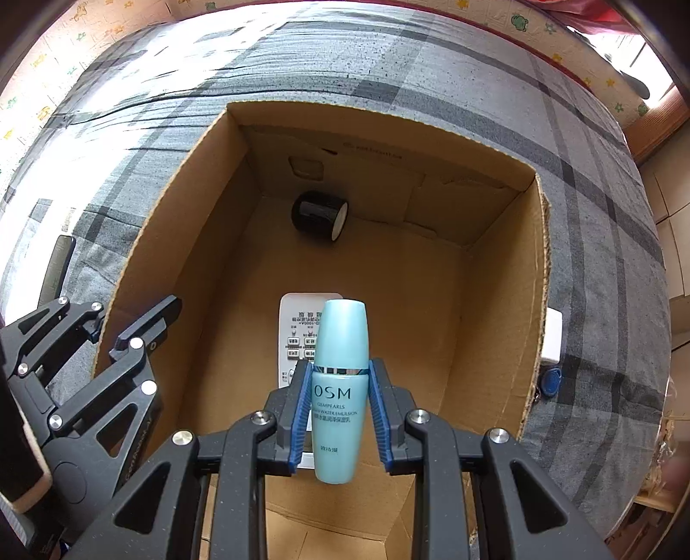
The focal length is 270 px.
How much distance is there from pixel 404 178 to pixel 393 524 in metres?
0.281

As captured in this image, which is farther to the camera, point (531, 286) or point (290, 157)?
point (290, 157)

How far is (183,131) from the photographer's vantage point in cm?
27.7

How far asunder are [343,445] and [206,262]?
15.9 centimetres

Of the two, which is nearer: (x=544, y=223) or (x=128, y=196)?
(x=544, y=223)

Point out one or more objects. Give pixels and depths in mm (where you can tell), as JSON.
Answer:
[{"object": "white block", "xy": [551, 336], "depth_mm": 184}, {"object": "dark flat slab", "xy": [60, 267]}, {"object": "turquoise lotion bottle", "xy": [340, 344], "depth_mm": 112}, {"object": "black cylinder", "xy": [317, 215], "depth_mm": 200}, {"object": "blue tag", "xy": [550, 381], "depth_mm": 192}, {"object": "open cardboard box", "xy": [142, 258], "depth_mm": 119}]

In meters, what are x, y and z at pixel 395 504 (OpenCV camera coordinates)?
(0.046, 0.173, 0.171)

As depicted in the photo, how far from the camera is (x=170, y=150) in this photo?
0.269 metres

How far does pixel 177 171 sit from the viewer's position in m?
0.124

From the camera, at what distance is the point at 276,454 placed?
0.066 m

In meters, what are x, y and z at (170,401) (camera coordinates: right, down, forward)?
(-0.142, 0.086, 0.178)

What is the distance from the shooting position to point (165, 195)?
0.122m

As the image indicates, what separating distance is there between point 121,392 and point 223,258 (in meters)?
0.146

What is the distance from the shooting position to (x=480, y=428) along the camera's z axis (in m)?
0.120

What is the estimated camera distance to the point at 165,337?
129 millimetres

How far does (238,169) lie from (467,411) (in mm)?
240

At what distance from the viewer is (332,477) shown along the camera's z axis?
105 millimetres

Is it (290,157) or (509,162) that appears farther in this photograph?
(290,157)
